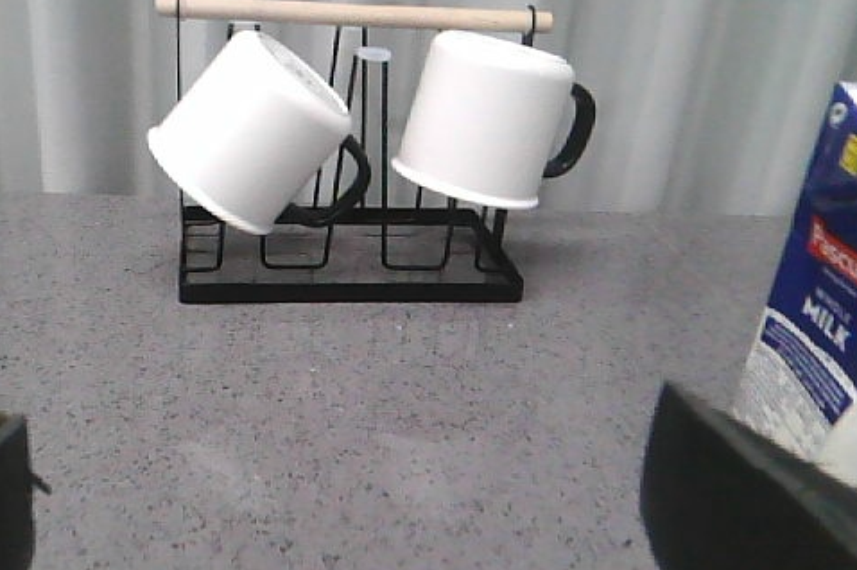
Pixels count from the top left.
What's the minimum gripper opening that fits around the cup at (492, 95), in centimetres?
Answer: 9.0 cm
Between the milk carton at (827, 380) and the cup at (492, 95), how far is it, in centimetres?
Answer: 23.1 cm
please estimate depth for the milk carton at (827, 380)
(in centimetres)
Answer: 32.4 cm
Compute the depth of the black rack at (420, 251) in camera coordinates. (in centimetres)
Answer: 63.7 cm
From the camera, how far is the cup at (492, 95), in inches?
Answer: 19.1 in
